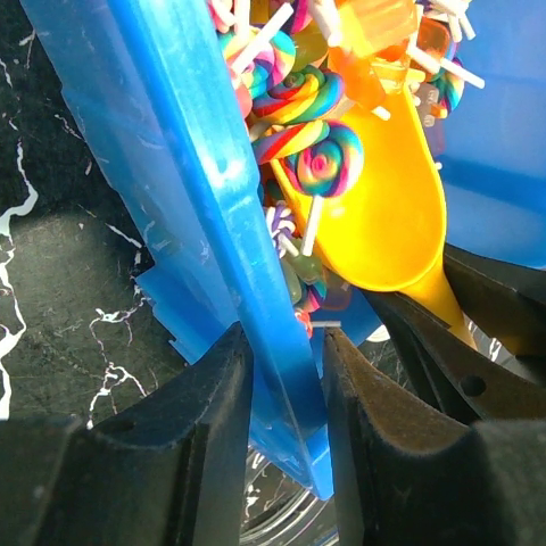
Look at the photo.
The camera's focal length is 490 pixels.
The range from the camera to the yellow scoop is 20.7 centimetres.
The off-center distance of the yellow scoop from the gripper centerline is 3.9 centimetres right.
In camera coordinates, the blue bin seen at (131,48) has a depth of 6.9 centimetres.
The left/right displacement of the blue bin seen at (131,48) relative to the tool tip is 2.1 centimetres left.
